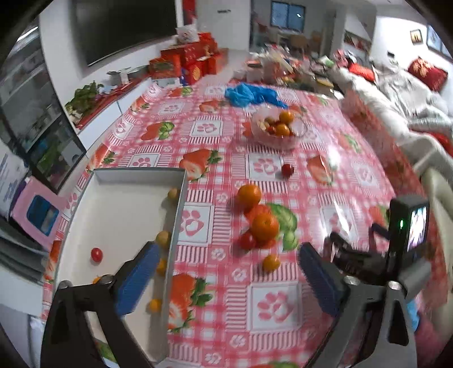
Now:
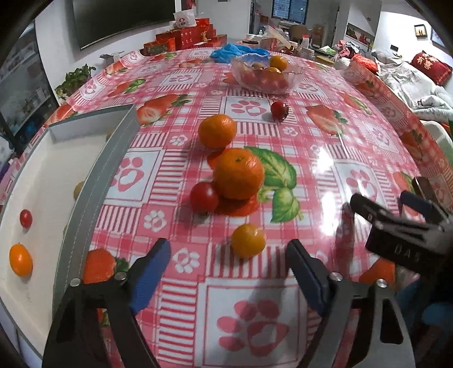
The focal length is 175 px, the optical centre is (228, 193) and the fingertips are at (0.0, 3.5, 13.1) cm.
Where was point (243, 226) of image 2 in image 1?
[269, 256]
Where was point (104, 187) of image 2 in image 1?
[177, 234]
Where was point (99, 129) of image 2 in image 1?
[148, 181]
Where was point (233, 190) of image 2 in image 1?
[262, 236]
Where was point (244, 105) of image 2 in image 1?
[262, 164]
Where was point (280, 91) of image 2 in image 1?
[287, 147]
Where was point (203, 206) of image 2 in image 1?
[247, 246]
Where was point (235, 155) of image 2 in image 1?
[263, 218]
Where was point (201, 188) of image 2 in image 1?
[247, 237]
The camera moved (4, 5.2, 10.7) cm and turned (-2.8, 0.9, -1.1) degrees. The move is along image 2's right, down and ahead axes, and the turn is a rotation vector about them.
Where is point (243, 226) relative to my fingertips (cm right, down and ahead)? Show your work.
Match in image 1: (269, 256)
Lens distortion: too large to triangulate
Estimated depth ≈ 11.1 cm
Right of the camera = (x - centre x) * depth / focal length = (243 - 228) * 11.1 / 175 = 1.0 cm
Down from the camera = (y - centre y) * depth / focal length = (226 - 193) * 11.1 / 175 = 2.1 cm
Offset = (right, down, depth) - fingertips = (1.0, 2.1, 11.1) - (0.0, 3.5, 13.1) = (1.0, -1.4, -2.0) cm
Between the fingers? no
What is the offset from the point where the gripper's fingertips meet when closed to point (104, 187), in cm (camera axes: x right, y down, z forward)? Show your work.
Match in image 1: (177, 234)
Lens distortion: too large to triangulate
Estimated depth ≈ 13.5 cm
Right of the camera ≈ -11.7 cm
Down from the camera ≈ -0.6 cm
Offset = (right, down, depth) - fingertips = (-11.7, -0.6, 13.5) - (0.0, 3.5, 13.1) = (-11.7, -4.1, 0.4) cm
Between the fingers? no
